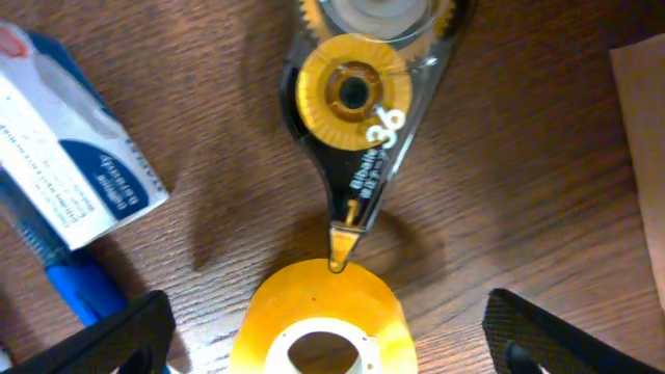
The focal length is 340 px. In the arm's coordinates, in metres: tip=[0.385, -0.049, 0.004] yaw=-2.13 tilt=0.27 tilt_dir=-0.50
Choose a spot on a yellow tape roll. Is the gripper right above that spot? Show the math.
Yellow tape roll: pixel (322, 312)
Where the gripper would land: (329, 307)
Error right in the image: about -0.001 m
Error up in the image: about 0.000 m
Image right, in the arm's axes = (cos(yaw), sin(yaw)) = (cos(-2.13), sin(-2.13)) = (-0.531, -0.848)
Image up, in the arm's axes = (-sin(yaw), cos(yaw)) = (0.848, -0.531)
Move = error right * image right + error up * image up = -0.001 * (-0.531, -0.848) + 0.000 * (0.848, -0.531) = (0.001, 0.001) m
New position = tip + move = (0.385, -0.049) + (0.001, 0.001) = (0.386, -0.048) m
Length of the move = sqrt(0.001^2 + 0.001^2) = 0.001 m
Lined up (within 0.02 m)? 0.001 < 0.02, so yes
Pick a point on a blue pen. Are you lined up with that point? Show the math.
Blue pen: pixel (73, 285)
Where the gripper would land: (329, 307)
Error right in the image: about -0.075 m
Error up in the image: about 0.004 m
Image right, in the arm's axes = (cos(yaw), sin(yaw)) = (cos(-2.13), sin(-2.13)) = (-0.531, -0.848)
Image up, in the arm's axes = (-sin(yaw), cos(yaw)) = (0.848, -0.531)
Move = error right * image right + error up * image up = -0.075 * (-0.531, -0.848) + 0.004 * (0.848, -0.531) = (0.043, 0.061) m
New position = tip + move = (0.385, -0.049) + (0.043, 0.061) = (0.428, 0.012) m
Length of the move = sqrt(0.043^2 + 0.061^2) = 0.075 m
Lined up (within 0.02 m)? 0.075 >= 0.02, so no
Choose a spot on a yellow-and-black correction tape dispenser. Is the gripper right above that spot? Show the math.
Yellow-and-black correction tape dispenser: pixel (358, 104)
Where the gripper would land: (329, 307)
Error right in the image: about 0.007 m
Error up in the image: about 0.055 m
Image right, in the arm's axes = (cos(yaw), sin(yaw)) = (cos(-2.13), sin(-2.13)) = (-0.531, -0.848)
Image up, in the arm's axes = (-sin(yaw), cos(yaw)) = (0.848, -0.531)
Move = error right * image right + error up * image up = 0.007 * (-0.531, -0.848) + 0.055 * (0.848, -0.531) = (0.043, -0.035) m
New position = tip + move = (0.385, -0.049) + (0.043, -0.035) = (0.428, -0.084) m
Length of the move = sqrt(0.043^2 + (-0.035)^2) = 0.055 m
Lined up (within 0.02 m)? 0.055 >= 0.02, so no
